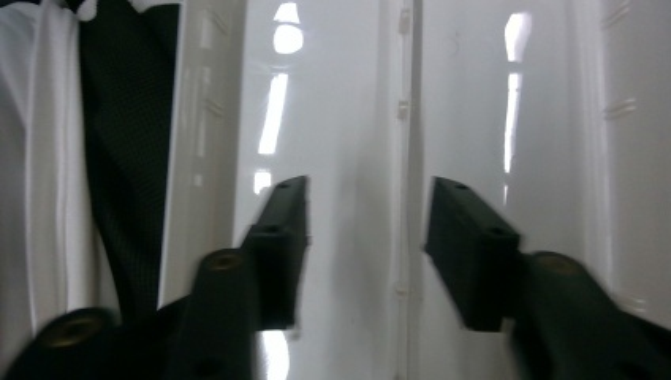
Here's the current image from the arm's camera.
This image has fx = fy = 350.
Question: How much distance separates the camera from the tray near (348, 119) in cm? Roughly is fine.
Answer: 15 centimeters

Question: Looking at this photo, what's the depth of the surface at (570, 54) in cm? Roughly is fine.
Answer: 14 centimeters

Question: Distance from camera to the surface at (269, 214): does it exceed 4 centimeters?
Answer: yes

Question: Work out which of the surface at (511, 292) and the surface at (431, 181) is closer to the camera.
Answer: the surface at (511, 292)

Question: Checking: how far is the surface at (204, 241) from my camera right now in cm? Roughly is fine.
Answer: 15 centimeters

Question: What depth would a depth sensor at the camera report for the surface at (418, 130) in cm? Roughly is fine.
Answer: 15 centimeters

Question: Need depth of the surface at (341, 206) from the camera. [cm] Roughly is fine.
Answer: 14 centimeters

